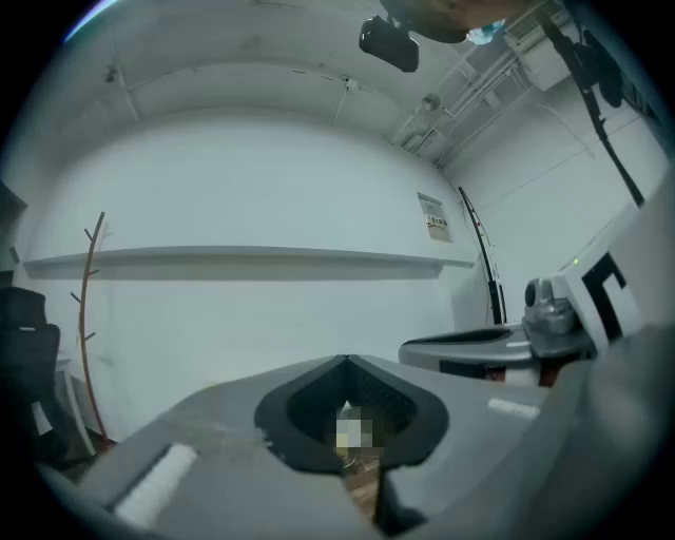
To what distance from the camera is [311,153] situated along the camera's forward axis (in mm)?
1086

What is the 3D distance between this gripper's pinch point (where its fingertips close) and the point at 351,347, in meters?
0.938

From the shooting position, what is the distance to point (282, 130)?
107.2 cm

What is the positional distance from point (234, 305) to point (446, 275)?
5.399ft

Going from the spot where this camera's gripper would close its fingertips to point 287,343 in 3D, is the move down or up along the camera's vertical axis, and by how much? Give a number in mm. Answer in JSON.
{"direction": "down", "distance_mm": 351}

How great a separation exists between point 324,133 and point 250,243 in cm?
129.0

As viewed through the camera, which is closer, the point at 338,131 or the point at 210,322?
the point at 210,322

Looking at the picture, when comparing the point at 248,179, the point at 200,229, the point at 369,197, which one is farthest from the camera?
the point at 369,197

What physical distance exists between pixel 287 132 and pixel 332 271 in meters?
1.275

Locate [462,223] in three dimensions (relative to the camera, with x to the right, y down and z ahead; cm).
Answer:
(149.8, -59.6, 161.8)

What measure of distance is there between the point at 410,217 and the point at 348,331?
3.437 feet

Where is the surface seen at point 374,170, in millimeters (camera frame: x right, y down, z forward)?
(320, -921, 1283)

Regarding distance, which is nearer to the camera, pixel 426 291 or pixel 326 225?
pixel 326 225

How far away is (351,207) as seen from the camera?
105.8cm

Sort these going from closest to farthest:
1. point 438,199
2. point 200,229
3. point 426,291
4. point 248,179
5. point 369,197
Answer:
1. point 200,229
2. point 248,179
3. point 369,197
4. point 426,291
5. point 438,199

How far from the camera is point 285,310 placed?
878mm

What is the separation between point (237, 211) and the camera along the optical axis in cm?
78.2

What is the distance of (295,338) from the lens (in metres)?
0.854

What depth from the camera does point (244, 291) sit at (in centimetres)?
82.6

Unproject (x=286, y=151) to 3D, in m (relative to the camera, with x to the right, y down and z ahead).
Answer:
(-0.407, -0.922, 1.013)

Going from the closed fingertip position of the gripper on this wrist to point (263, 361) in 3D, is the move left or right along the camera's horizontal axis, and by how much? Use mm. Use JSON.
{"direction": "left", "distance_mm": 426}

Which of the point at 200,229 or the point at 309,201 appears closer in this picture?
the point at 200,229

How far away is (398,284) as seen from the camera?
1.202 meters

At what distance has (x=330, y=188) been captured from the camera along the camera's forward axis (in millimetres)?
1043

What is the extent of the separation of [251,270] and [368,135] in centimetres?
186.8

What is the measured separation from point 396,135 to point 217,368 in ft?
8.661

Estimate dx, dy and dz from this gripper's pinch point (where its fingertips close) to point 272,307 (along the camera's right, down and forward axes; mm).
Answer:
(-390, 151, 749)
